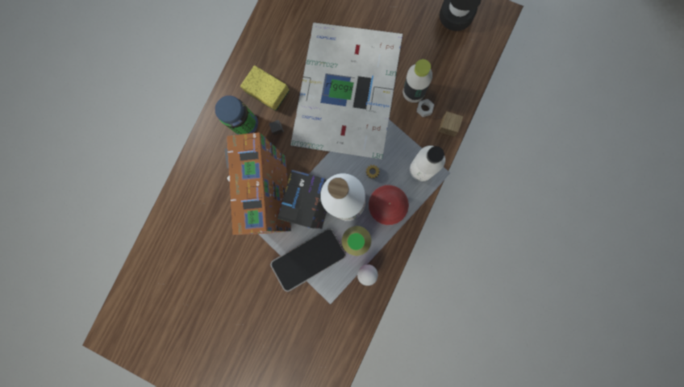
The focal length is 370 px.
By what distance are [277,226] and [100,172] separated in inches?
57.11

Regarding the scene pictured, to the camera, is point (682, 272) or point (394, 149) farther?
point (682, 272)

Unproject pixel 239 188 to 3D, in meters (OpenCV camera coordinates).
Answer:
(-0.173, -0.009, 0.621)

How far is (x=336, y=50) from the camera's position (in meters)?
0.853

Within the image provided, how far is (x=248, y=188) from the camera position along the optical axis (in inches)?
24.42

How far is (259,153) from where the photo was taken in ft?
2.051

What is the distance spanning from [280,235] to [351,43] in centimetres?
47.1

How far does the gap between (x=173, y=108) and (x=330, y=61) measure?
1.166 meters

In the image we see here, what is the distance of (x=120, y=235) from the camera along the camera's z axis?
1681 mm

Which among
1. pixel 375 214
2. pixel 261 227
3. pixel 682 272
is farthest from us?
pixel 682 272

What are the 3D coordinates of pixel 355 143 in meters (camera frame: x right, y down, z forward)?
(0.030, -0.112, 0.828)

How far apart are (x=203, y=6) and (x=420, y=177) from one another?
1.567 m

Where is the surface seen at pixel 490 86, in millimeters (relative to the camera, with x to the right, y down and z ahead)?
(663, -478, 1645)

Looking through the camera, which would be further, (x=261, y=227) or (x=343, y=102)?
(x=343, y=102)

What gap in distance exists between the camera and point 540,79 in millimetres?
1634

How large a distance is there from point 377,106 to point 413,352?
3.765 feet

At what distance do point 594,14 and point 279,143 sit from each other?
1660 mm

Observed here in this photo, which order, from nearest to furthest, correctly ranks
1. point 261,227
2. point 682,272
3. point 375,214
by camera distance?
point 261,227 → point 375,214 → point 682,272

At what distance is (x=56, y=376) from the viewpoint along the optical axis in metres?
1.634

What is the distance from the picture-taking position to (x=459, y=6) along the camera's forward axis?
0.762 meters

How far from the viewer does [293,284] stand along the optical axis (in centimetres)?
79.7

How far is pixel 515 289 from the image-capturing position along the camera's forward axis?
1.551 meters
